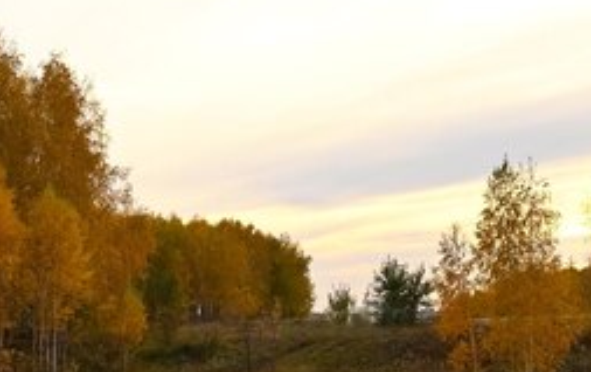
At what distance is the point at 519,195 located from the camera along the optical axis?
43.3 meters

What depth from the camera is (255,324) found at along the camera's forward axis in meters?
73.4

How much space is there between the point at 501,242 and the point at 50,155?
65.5 ft

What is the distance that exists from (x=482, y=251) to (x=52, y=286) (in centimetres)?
1583

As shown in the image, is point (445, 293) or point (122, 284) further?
point (122, 284)

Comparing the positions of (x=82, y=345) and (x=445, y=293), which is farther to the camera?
(x=82, y=345)

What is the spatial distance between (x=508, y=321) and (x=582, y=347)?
20.4 m

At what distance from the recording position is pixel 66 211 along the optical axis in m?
47.8

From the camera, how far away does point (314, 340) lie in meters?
66.1

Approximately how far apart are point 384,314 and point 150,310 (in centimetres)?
1322

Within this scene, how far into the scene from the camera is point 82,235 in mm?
50083

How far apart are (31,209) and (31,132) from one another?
614 cm

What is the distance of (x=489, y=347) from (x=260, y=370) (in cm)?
1907

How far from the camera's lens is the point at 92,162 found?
180ft

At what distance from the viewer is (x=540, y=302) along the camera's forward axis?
4234 cm

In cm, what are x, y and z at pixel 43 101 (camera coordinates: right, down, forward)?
(-1044, -348, 5401)

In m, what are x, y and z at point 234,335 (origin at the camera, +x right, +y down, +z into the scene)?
(-3.19, 7.83, 68.46)

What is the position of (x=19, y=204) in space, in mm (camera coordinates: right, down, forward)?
(-11137, 757, 52643)

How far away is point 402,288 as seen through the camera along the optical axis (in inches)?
2669

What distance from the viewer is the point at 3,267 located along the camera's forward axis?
45.7 metres
